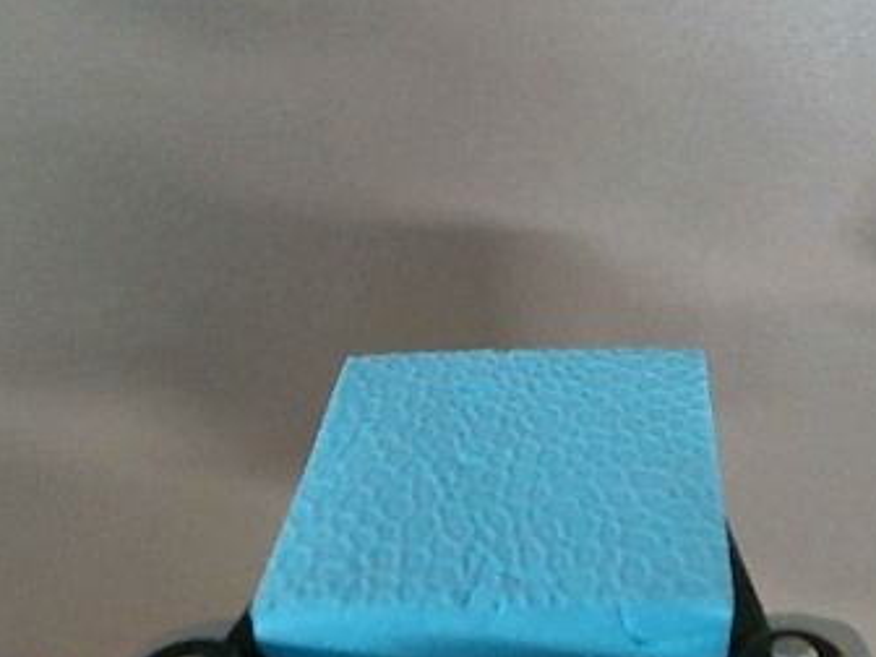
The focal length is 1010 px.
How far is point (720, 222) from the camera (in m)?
0.239
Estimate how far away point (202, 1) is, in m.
0.228
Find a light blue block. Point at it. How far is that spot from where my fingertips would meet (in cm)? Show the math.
Where the fingertips would meet: at (518, 554), depth ≈ 16.4 cm
Light blue block: at (494, 600), depth ≈ 11.7 cm
Forward = object depth − fingertip depth = 11.7 − 16.4 = -4.7 cm
Right of the fingertips ≈ 0.0 cm
Down from the fingertips ≈ -1.1 cm
Distance = √(forward² + right² + down²) = √((-4.7)² + 0.0² + (-1.1)²) = 4.8 cm
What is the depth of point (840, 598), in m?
0.264
